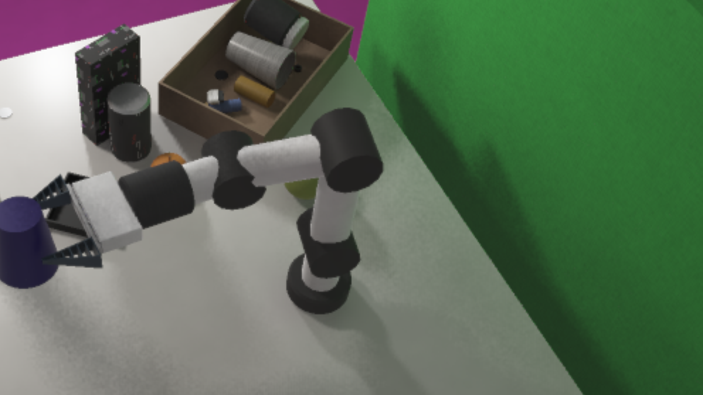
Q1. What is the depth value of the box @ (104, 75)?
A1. Around 1.49 m.

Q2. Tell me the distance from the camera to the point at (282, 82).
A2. 1.73 m.

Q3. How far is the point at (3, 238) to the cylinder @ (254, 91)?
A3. ~0.62 m

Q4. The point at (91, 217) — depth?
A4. Approximately 1.21 m.

